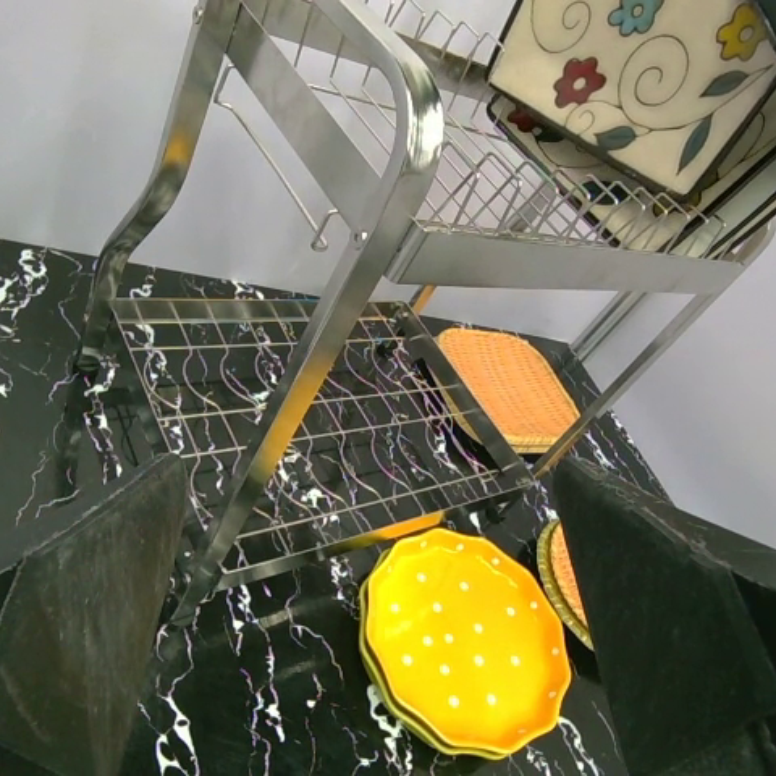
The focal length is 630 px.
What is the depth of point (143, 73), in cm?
57.2
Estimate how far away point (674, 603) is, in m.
0.092
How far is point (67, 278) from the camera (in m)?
0.661
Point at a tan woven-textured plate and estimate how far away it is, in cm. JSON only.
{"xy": [505, 372], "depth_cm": 88.4}
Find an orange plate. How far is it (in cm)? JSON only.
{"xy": [466, 637], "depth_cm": 55.5}
